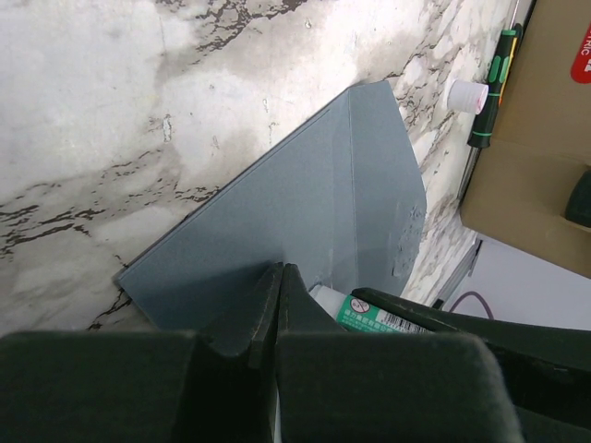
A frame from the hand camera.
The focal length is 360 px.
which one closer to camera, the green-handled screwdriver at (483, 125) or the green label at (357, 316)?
The green label

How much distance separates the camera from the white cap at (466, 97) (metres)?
0.245 m

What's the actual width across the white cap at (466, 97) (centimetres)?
2.4 cm

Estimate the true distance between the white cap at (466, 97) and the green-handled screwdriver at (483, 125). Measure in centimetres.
10.2 cm

